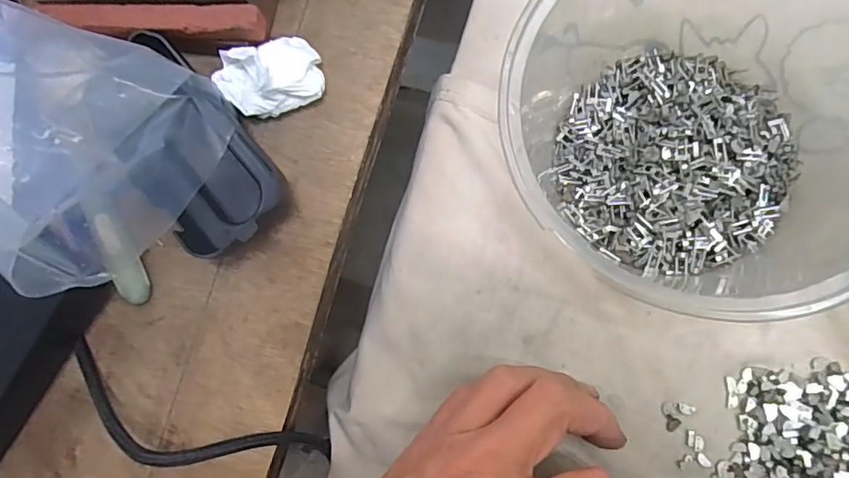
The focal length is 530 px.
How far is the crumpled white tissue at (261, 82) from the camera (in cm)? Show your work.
Edge pixels: (210, 77), (325, 78)
Physical size ≈ 5.1 cm
Size in pixels = √((325 − 210)² + (78 − 77)²) = 115 px
Distance = focal length × physical size / size in pixels = 530 × 5.1 / 115 = 23.5 cm
